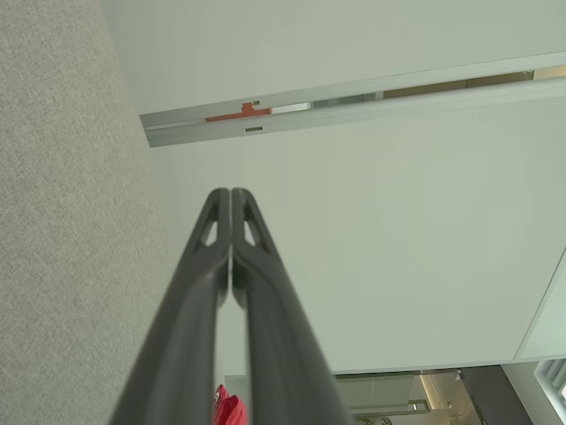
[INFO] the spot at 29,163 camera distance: 198 mm
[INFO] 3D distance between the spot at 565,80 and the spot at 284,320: 936 mm
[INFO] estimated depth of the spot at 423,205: 930 mm
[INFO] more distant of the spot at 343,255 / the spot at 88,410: The spot at 343,255
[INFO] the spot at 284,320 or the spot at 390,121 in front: The spot at 284,320
